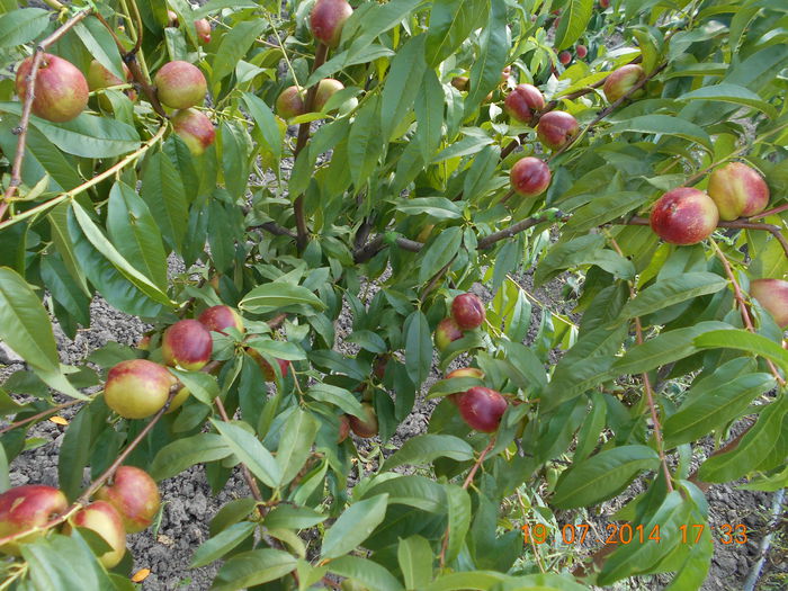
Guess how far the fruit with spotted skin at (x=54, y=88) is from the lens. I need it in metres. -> 0.627 metres
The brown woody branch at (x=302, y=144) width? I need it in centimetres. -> 1.1 centimetres
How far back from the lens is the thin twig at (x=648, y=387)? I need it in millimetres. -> 696 millimetres
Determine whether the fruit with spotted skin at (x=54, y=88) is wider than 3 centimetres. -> yes
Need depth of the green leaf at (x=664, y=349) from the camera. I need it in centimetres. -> 62.9 centimetres
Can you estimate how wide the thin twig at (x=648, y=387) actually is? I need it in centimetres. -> 0.6 centimetres
